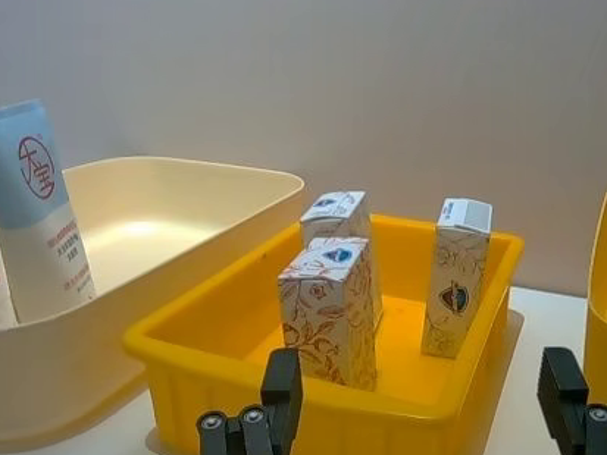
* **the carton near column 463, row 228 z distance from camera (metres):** 0.371
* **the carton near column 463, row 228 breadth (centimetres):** 3.3
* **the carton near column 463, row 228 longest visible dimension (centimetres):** 11.2
